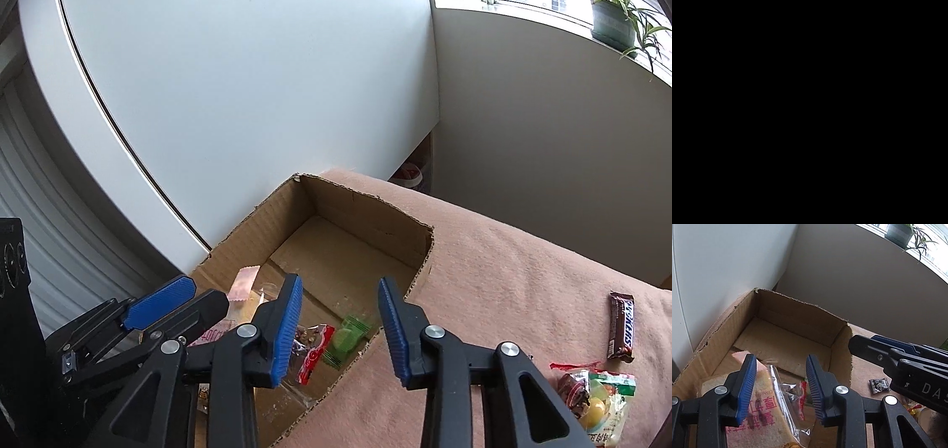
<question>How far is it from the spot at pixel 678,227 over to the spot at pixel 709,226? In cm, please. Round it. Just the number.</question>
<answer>5</answer>
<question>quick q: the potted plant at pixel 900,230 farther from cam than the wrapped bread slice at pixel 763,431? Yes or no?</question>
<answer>yes</answer>
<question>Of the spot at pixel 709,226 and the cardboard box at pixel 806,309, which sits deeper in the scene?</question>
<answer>cardboard box at pixel 806,309</answer>
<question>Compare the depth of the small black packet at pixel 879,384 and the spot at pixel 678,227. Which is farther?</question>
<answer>small black packet at pixel 879,384</answer>
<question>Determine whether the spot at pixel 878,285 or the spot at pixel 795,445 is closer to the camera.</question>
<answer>spot at pixel 795,445</answer>
